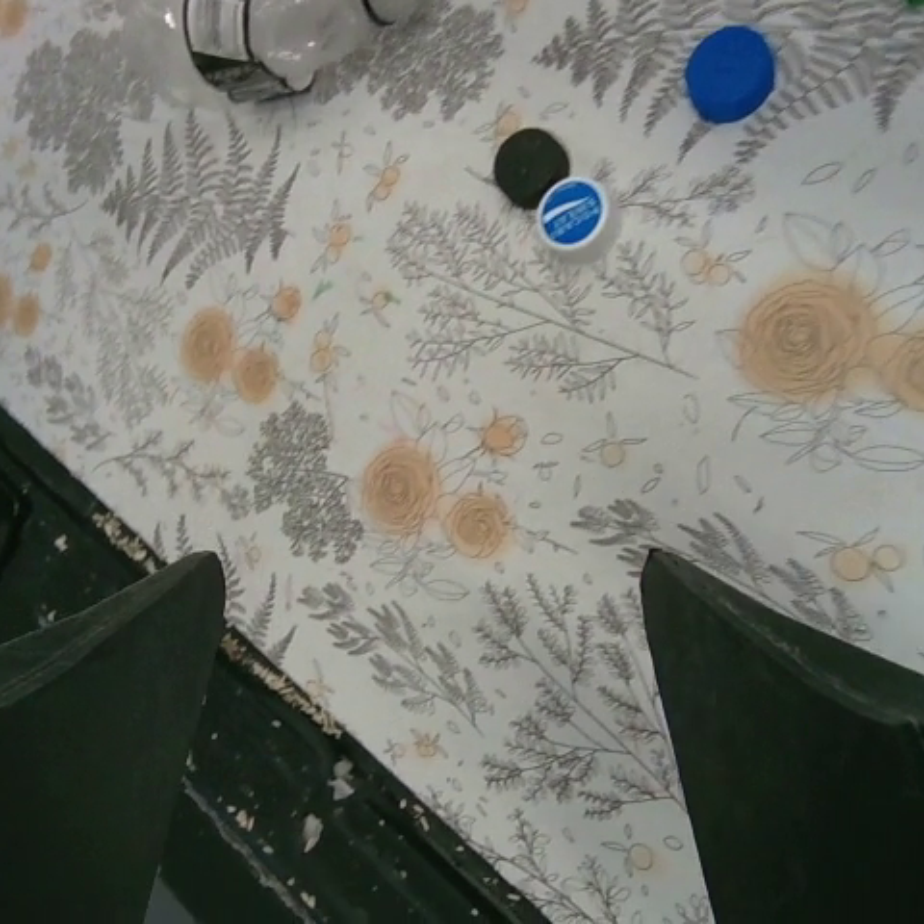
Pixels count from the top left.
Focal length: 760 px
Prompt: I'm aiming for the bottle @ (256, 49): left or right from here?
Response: The answer is left.

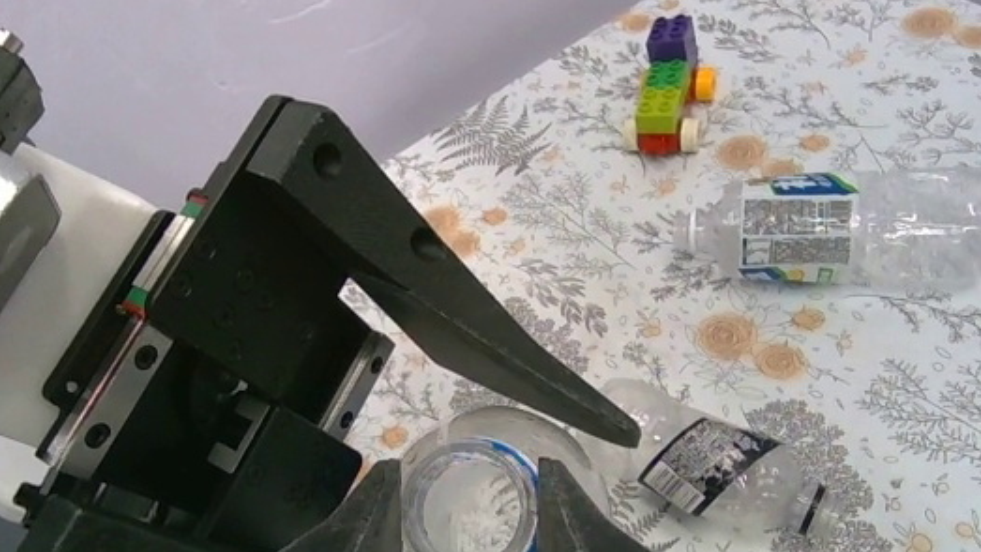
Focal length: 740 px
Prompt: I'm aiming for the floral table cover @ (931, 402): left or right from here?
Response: The answer is right.

